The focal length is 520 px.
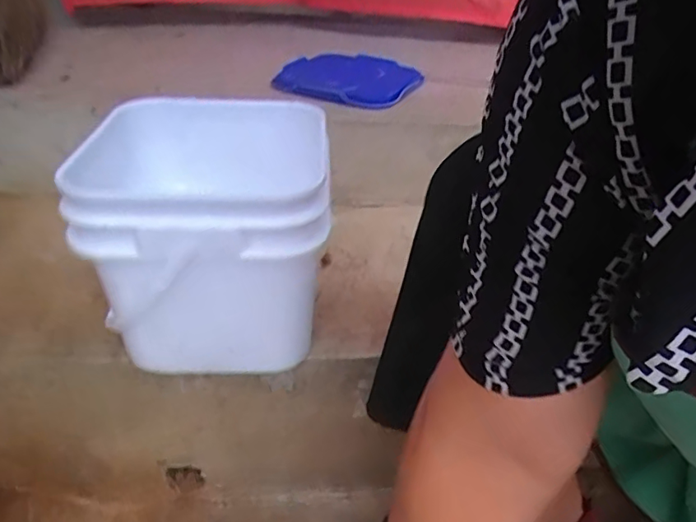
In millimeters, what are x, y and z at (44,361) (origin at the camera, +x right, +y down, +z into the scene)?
(-295, 98, 503)

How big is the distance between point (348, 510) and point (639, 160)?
1.894 feet

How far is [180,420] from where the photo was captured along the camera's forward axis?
1.832 ft

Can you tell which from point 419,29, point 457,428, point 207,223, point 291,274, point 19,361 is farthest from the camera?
point 419,29

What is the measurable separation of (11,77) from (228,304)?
2.011 feet

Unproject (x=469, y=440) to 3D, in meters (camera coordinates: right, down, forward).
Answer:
(0.069, 0.102, 0.294)

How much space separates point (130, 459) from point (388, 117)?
547 millimetres

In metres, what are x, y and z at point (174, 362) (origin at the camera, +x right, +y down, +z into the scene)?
(-0.156, 0.091, 0.463)

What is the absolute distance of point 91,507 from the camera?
650 millimetres

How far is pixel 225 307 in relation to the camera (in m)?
0.436

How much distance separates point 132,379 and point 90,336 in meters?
0.063

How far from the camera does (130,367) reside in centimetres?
50.4

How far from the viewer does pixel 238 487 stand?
2.070 ft

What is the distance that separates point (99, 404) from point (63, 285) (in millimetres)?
139

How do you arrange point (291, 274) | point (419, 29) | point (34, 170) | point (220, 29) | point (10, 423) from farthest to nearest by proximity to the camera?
point (419, 29) → point (220, 29) → point (34, 170) → point (10, 423) → point (291, 274)

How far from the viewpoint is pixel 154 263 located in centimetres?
39.0

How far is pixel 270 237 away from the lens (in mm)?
388

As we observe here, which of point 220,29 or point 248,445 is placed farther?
point 220,29

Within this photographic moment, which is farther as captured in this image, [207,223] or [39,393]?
[39,393]

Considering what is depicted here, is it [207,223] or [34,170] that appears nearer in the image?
[207,223]

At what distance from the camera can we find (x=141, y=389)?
0.526 m

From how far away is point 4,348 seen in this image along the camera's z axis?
0.503m

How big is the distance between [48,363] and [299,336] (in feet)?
0.814
